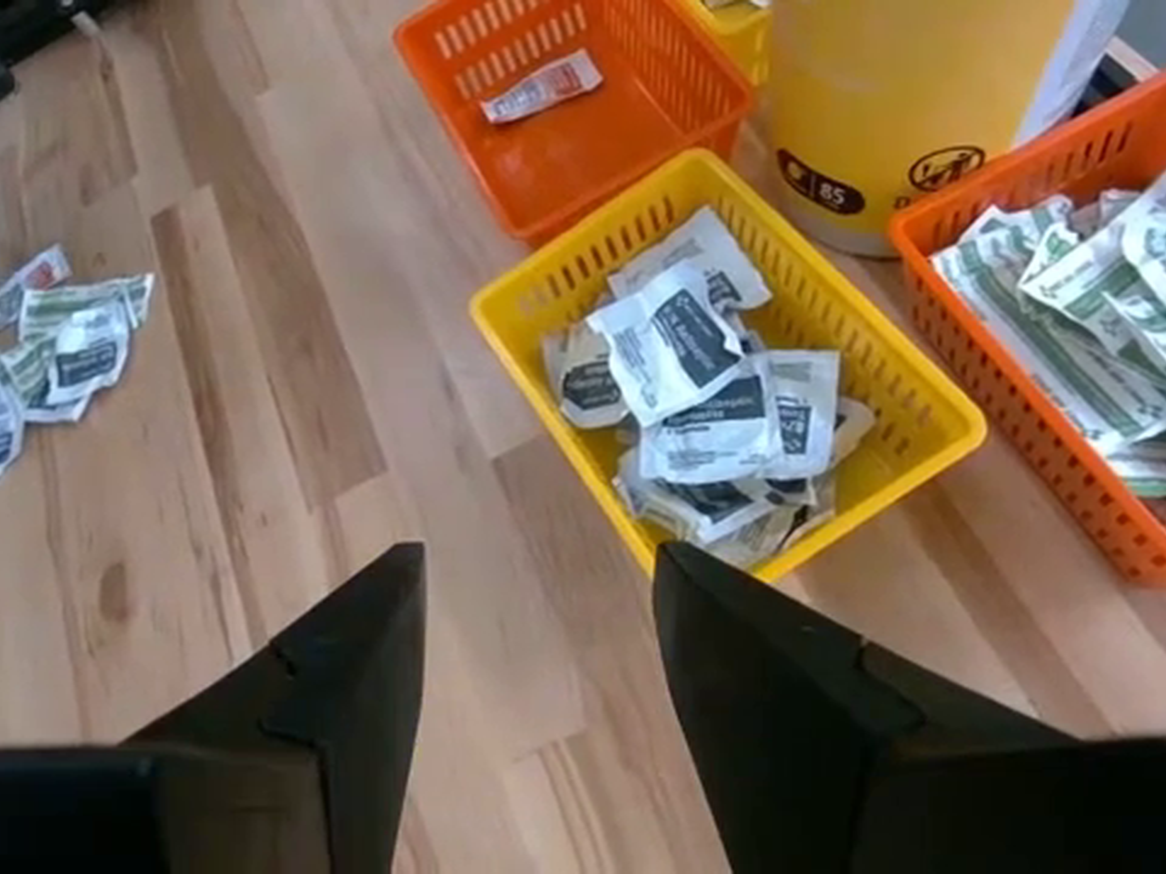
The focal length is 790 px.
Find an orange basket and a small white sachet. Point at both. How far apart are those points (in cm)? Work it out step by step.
Orange basket: at (562, 159), depth: about 39.6 cm
Small white sachet: at (674, 343), depth: about 29.6 cm
Difference across the image: about 11.0 cm
Depth difference = 39.6 - 29.6 = 10.0 cm
Total distance = sqrt(difference across the image^2 + depth difference^2) = sqrt(11.0^2 + 10.0^2) = 14.9 cm
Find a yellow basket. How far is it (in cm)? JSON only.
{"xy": [819, 316], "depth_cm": 29.1}
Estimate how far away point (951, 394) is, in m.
0.246
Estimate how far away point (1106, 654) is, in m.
0.257
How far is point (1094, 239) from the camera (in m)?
0.261
